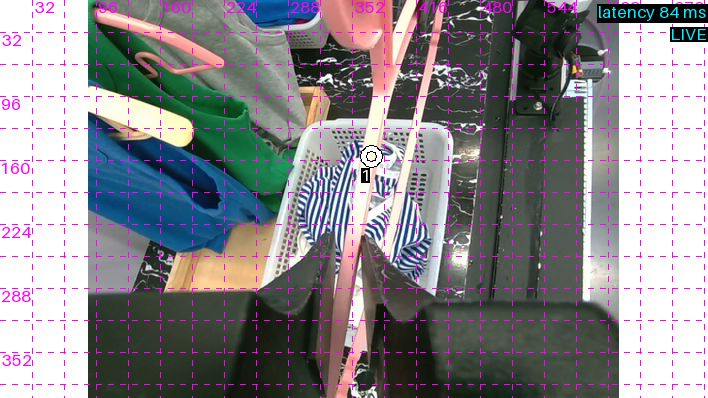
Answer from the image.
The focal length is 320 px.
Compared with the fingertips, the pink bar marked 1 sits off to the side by 9mm right.
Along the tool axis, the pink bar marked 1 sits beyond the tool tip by 24mm.
